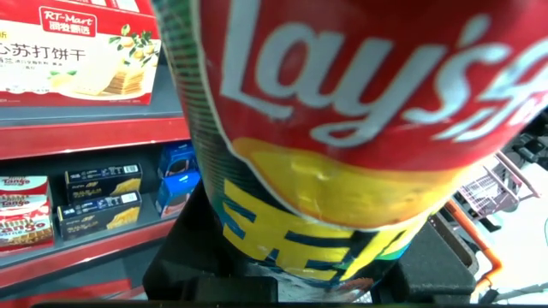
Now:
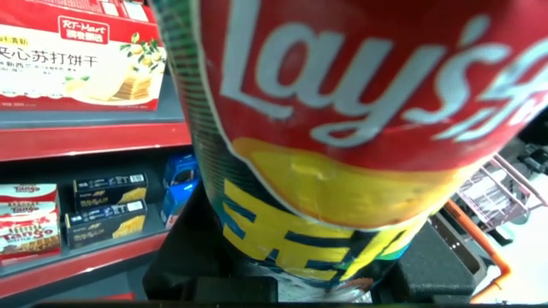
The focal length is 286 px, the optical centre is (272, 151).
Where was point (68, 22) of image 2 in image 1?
[50, 13]
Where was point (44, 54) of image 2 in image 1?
[26, 47]
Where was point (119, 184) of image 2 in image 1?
[112, 175]
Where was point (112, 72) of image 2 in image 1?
[101, 66]
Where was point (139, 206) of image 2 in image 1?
[134, 198]
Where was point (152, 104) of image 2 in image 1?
[145, 98]
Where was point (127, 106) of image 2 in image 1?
[118, 101]
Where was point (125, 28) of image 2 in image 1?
[114, 20]
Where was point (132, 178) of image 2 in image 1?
[126, 168]
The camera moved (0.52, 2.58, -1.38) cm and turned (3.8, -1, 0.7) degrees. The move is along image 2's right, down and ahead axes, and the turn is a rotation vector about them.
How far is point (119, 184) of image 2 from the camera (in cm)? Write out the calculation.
Same point in image 1: (112, 175)
Lens distortion: small
With the camera's turn undone = (112, 175) rotated by (-3.8, 1, -0.7) degrees = (118, 196)
Shift in y = 196 − 184 = 12 px
Pixels from centre = 196 − 151 = 45 px
Depth = (focal length × move down − pixels from centre × move ahead) / shift = (286 × 2.58 − 45 × (-1.38)) / 12 = (737.88 − (-62.1)) / 12 = 799.98 / 12 = 66.7 cm
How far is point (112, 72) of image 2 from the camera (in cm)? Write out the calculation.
Same point in image 1: (101, 66)
Lens distortion: small
With the camera's turn undone = (101, 66) rotated by (-3.8, 1, -0.7) degrees = (110, 89)
Shift in y = 89 − 72 = 17 px
Pixels from centre = 89 − 151 = -62 px
Depth = (focal length × move down − pixels from centre × move ahead) / shift = (286 × 2.58 − (-62) × (-1.38)) / 17 = (737.88 − 85.56) / 17 = 652.32 / 17 = 38.4 cm
